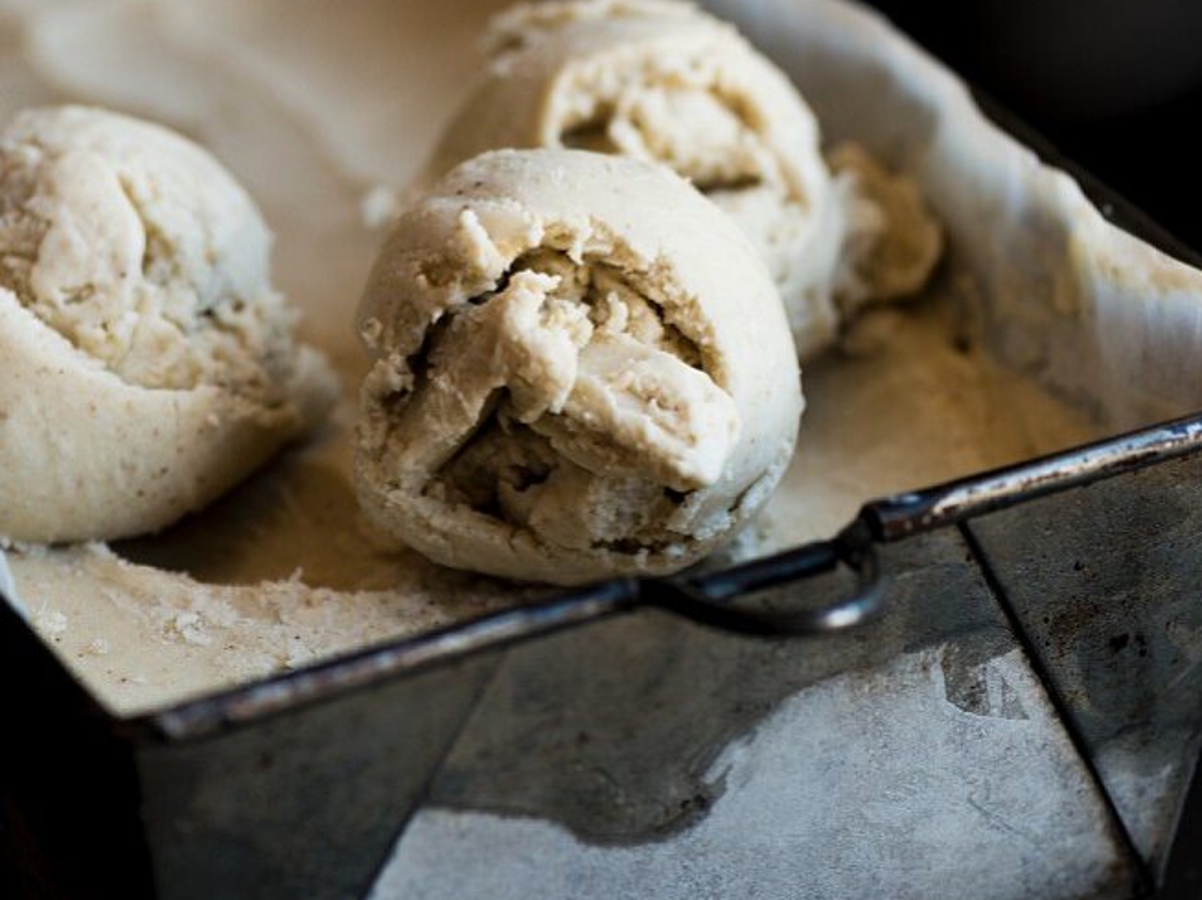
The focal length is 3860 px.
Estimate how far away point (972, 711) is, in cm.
38.3
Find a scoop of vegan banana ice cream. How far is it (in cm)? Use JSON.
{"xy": [702, 138], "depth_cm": 44.9}
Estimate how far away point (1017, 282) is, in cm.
44.1
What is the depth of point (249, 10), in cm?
54.2
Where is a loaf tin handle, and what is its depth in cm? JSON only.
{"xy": [775, 575], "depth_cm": 36.1}
